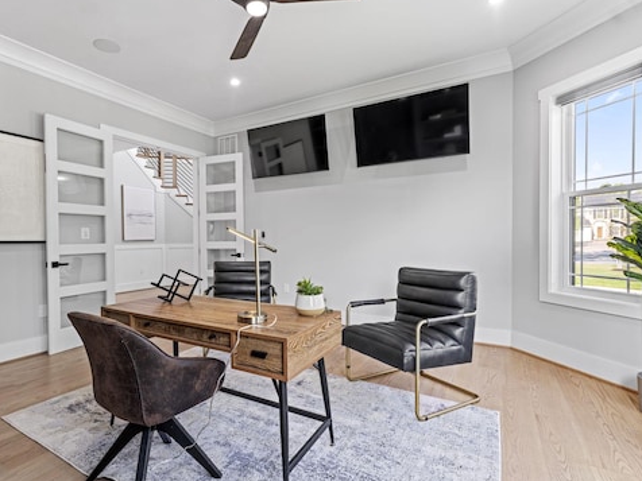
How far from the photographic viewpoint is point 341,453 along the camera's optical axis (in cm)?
187

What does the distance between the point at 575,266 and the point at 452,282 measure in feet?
4.84

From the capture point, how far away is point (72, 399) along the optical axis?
2.30 meters

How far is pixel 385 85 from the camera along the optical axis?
4.18m

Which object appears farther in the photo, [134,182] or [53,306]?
[134,182]

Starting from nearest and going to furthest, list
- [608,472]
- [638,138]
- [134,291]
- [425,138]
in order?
[608,472]
[638,138]
[425,138]
[134,291]

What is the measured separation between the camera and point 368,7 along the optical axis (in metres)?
2.83

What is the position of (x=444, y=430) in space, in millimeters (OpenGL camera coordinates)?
(706, -1118, -2164)

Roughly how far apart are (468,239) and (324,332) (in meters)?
2.65

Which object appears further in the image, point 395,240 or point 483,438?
point 395,240

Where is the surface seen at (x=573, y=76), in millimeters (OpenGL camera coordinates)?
(2048, 1351, -3225)

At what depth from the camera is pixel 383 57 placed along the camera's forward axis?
364cm

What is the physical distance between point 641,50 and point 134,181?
7.82 meters

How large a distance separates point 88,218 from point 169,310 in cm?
242

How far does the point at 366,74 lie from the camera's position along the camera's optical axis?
400 centimetres

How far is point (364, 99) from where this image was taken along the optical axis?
14.1ft

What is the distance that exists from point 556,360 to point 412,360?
1.84 m

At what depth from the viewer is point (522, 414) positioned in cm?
241

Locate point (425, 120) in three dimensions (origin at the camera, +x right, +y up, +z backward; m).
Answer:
(1.06, 1.26, -3.92)

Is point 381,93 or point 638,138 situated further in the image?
point 381,93

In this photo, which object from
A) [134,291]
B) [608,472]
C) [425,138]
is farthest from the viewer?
[134,291]

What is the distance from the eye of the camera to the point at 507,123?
3784 millimetres

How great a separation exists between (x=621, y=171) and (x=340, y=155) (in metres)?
2.59
